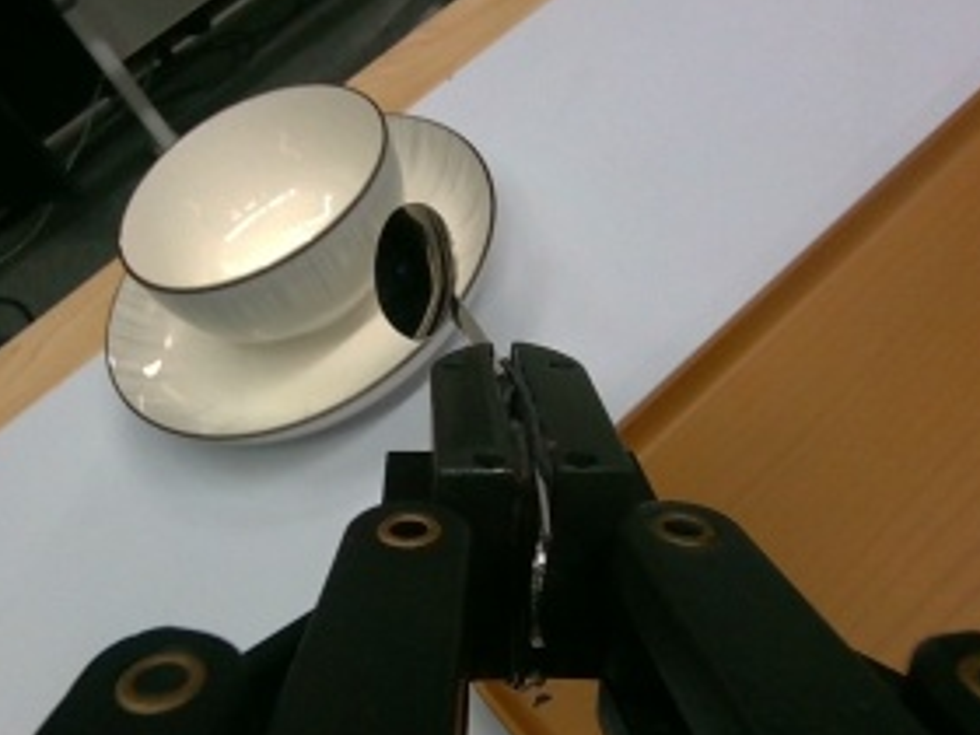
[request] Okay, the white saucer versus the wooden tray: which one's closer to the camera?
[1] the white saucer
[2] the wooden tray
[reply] [2] the wooden tray
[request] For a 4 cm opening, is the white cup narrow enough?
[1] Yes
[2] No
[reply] [2] No
